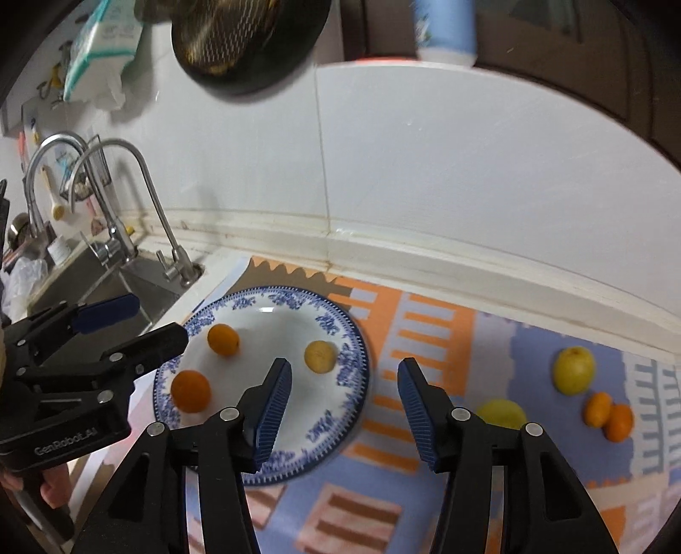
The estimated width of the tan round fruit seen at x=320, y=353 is 2.8 cm.
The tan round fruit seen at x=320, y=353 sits 22.0 cm from the camera.
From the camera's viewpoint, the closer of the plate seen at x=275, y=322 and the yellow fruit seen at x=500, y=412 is the yellow fruit.
